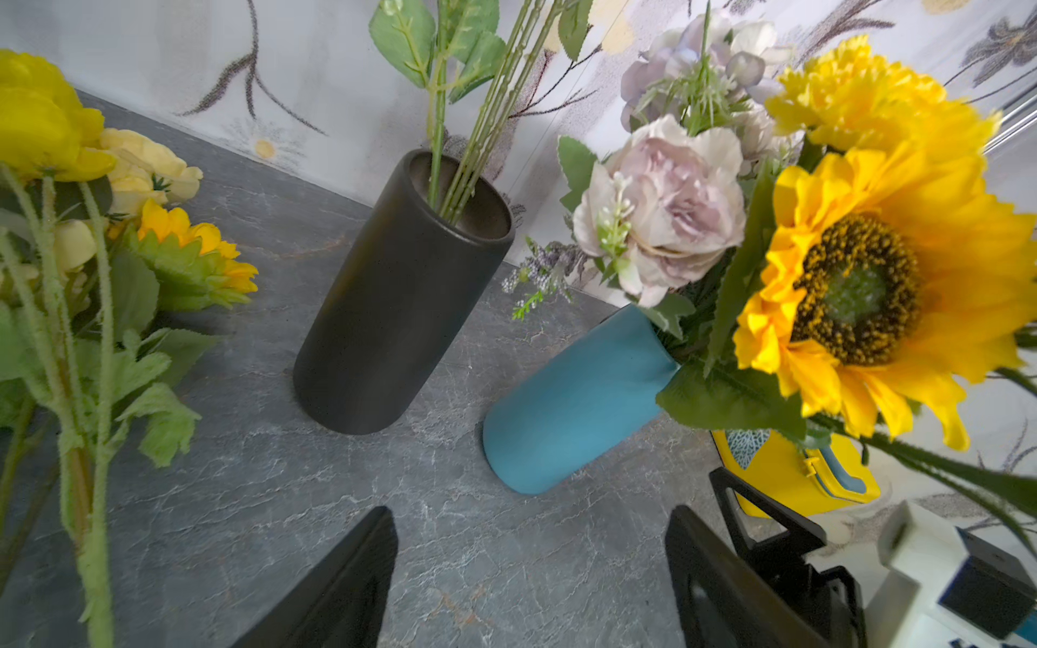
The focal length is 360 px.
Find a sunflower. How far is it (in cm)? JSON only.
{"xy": [894, 300], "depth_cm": 12.2}
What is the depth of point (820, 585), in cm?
24.5
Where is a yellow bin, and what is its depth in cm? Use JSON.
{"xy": [812, 480], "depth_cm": 51.0}
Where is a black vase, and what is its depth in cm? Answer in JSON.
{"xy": [419, 266], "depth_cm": 19.1}
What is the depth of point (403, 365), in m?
0.244
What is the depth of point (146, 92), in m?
0.356
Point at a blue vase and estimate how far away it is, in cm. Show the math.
Pixel: (585, 401)
Edge pixels: (548, 363), (609, 449)
Span in the image = sqrt((609 - 548)**2 + (449 - 363)**2) = 105 px
True span ~ 8.3 cm
Distance from the camera = focal length * true span / span in the image = 360 * 8.3 / 105 = 28.5 cm
